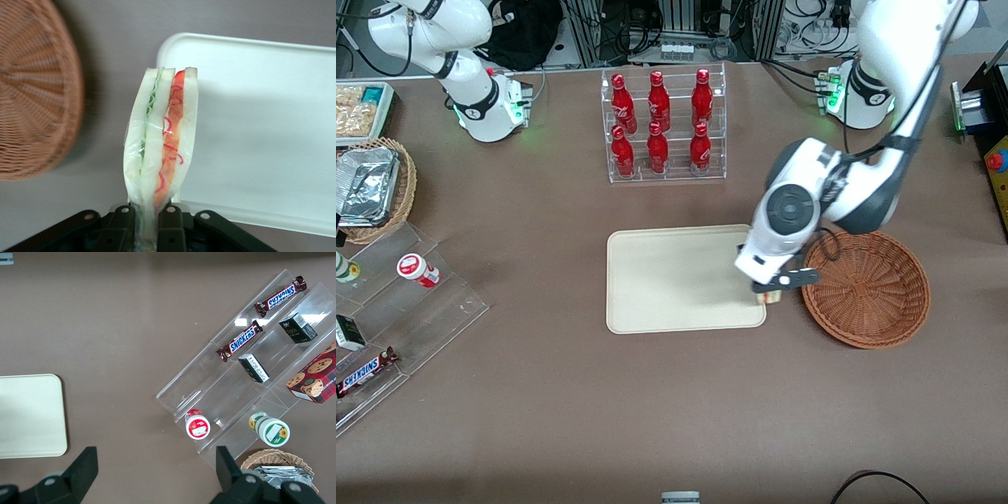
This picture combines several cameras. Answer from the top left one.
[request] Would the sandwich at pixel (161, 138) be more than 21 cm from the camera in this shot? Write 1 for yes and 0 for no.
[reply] 0
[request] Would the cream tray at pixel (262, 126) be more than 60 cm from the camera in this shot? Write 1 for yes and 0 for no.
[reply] 0
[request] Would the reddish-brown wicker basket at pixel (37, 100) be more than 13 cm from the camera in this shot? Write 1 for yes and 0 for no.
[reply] 1
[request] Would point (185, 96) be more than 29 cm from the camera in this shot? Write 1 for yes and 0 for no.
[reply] 0
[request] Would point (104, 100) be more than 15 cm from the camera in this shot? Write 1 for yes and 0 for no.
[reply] 1
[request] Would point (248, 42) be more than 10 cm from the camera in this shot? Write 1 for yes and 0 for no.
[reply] 1
